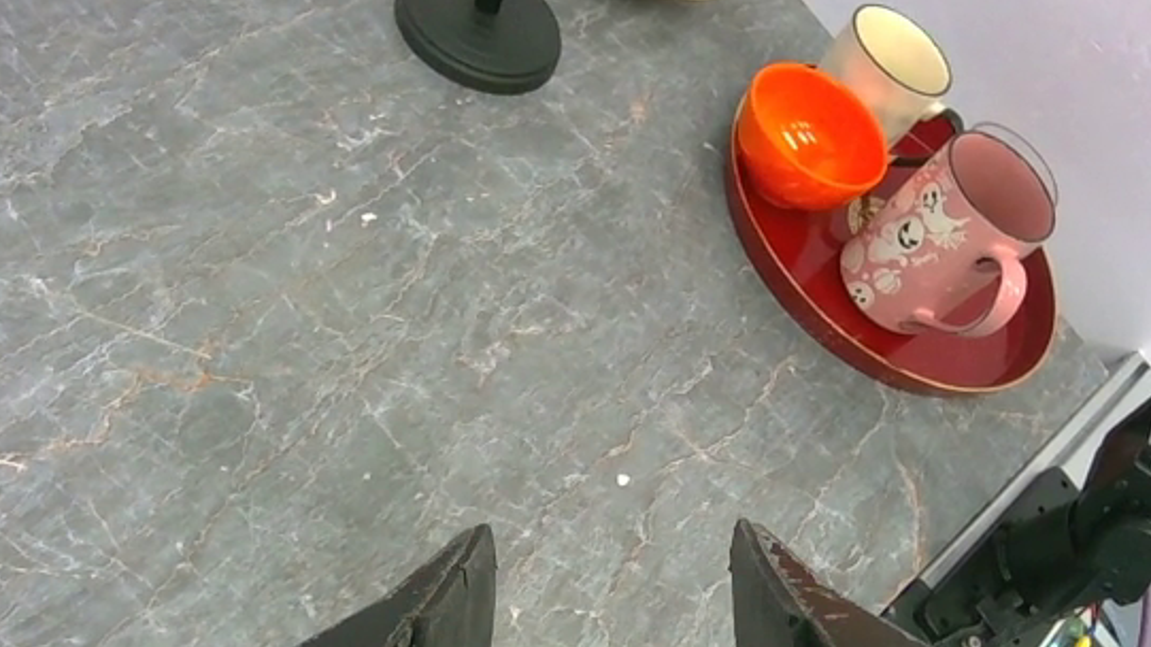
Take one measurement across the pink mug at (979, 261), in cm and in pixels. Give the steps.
Real size ≈ 10.8 cm
Endpoints: (903, 185), (1021, 303)
Size in pixels = √((1021 - 903)² + (303 - 185)²) = 167 px
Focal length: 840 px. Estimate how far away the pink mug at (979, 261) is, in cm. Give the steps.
Distance = focal length × real size / size in pixels = 840 × 10.8 / 167 = 54.3 cm
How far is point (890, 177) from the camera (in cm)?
65.9
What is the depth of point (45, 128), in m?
0.41
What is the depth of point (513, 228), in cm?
50.1
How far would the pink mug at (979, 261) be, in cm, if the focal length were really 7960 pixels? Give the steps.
Distance = focal length × real size / size in pixels = 7960 × 10.8 / 167 = 514.8 cm
